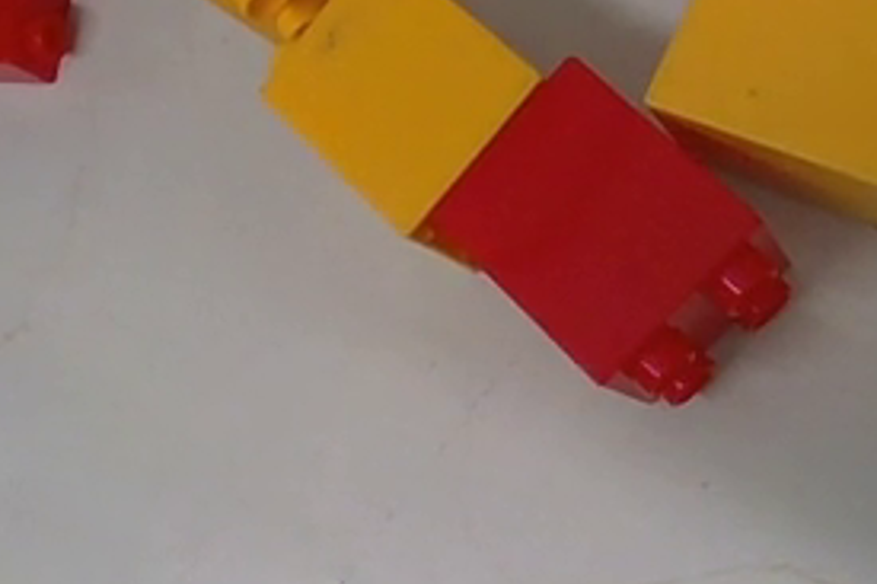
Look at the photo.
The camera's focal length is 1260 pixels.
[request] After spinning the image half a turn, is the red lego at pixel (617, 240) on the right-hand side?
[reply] No
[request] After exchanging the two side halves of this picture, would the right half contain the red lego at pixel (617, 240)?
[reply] No
